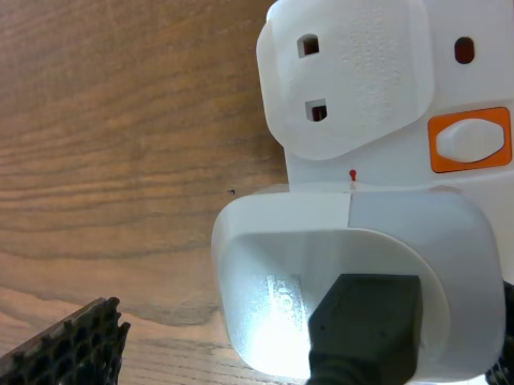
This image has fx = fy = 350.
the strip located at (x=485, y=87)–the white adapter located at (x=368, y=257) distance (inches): 2
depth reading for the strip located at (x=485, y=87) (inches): 3
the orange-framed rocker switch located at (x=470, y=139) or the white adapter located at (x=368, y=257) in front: white adapter
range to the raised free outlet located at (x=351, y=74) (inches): 4
